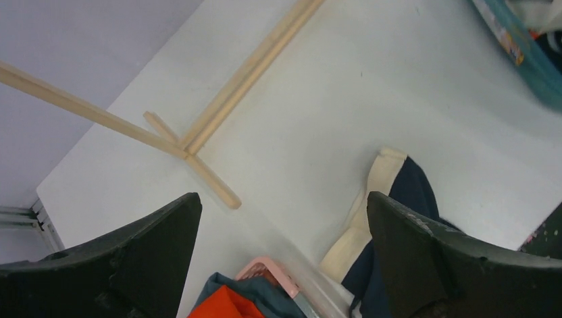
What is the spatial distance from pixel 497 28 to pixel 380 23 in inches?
6.73

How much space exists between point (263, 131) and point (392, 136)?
207mm

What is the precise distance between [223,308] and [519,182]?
15.44 inches

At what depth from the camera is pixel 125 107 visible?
615 millimetres

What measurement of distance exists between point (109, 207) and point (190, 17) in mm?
422

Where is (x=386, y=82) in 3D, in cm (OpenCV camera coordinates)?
(16.4, -12.0, 45.0)

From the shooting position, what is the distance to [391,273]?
0.368ft

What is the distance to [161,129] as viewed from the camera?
0.546 metres

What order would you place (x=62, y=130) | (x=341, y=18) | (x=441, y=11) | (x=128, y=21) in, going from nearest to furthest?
(x=441, y=11) < (x=341, y=18) < (x=128, y=21) < (x=62, y=130)

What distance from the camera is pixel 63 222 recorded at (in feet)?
1.920

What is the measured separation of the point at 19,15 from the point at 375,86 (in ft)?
1.816

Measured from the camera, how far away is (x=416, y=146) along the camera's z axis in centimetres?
41.1

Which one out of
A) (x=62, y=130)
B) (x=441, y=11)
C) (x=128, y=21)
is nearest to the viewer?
(x=441, y=11)

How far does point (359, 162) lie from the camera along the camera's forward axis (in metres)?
0.431

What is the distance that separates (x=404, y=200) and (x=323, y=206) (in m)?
0.114

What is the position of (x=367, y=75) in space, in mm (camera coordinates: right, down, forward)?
(138, -132, 462)

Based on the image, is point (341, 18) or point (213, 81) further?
point (213, 81)

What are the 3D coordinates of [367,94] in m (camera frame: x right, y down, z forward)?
(0.135, -0.102, 0.455)

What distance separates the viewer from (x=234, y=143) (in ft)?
1.667

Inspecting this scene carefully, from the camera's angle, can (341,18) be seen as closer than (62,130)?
Yes

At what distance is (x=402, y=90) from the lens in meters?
0.439

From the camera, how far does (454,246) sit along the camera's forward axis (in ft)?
0.253

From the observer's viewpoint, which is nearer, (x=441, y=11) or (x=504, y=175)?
(x=504, y=175)
